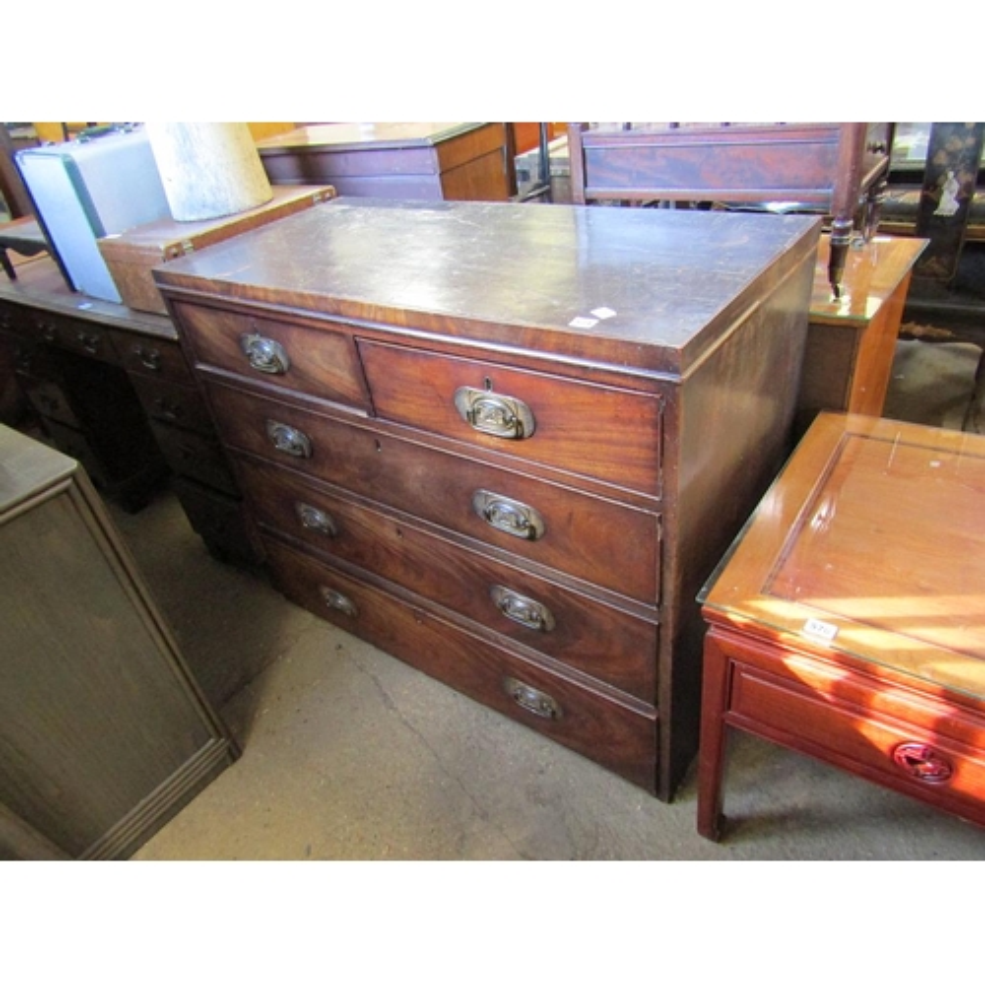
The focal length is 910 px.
I'm wondering whether the side table leg at <712, 741> is less wide than 0.071 m. Write 1 for yes and 0 for no.

1

